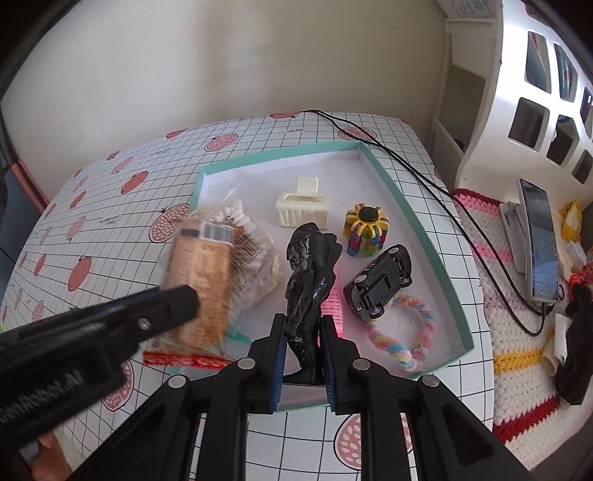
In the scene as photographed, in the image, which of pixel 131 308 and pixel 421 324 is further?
pixel 421 324

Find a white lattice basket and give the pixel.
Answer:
[537,93]

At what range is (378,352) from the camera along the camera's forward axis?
0.533 feet

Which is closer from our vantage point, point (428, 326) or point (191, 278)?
point (191, 278)

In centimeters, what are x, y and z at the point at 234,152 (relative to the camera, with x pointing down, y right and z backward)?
(-18.4, -11.2, -34.9)

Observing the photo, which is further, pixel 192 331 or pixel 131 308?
pixel 192 331

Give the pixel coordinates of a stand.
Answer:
(514, 239)

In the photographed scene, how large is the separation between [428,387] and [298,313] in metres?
0.069

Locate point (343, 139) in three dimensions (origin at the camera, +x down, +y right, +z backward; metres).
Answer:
(-0.206, 0.074, -0.345)

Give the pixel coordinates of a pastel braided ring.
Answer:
(408, 329)

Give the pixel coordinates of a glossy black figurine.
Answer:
(310,266)

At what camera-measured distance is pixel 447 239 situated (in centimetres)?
21.8

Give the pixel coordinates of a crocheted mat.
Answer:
[519,363]

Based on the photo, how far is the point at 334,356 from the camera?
8.7cm

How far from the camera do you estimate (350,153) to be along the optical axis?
29.4 centimetres

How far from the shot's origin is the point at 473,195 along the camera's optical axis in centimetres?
24.4

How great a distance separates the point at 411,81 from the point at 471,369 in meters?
0.551

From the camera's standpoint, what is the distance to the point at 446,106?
0.355 meters

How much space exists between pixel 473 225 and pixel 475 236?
0.065ft

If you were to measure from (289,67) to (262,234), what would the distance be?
465mm

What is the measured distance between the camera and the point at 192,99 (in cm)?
44.5

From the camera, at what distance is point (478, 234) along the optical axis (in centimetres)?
21.8

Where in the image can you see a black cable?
(423, 179)
